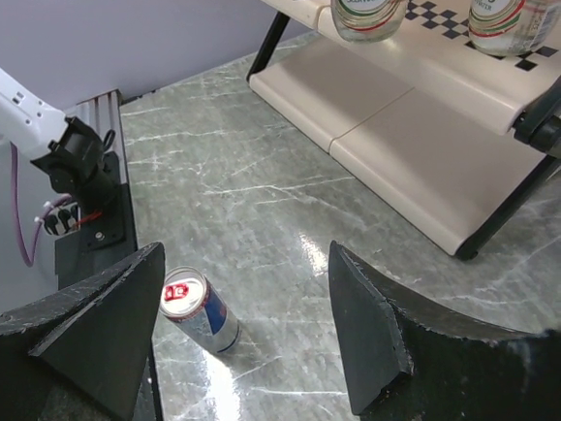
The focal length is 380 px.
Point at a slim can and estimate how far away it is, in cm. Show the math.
Position in the image: (191, 304)
Endpoints: (181, 329), (216, 293)
Size in the image = sqrt((216 - 181)^2 + (329 - 293)^2) = 50 px
Physical size: about 4.7 cm
Distance from the camera = focal length * physical size / size in the image = 380 * 4.7 / 50 = 35.7 cm
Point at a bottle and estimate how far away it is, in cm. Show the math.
Position in the image: (368, 8)
Endpoints: (331, 8), (406, 8)
Size in the image = 406 - 331 = 75 px
Physical size: about 6.1 cm
Distance from the camera = focal length * physical size / size in the image = 380 * 6.1 / 75 = 30.9 cm
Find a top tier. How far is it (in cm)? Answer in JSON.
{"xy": [430, 53], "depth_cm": 33.7}
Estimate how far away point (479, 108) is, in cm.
30.1
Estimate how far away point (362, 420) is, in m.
0.10
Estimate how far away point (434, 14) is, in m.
0.37
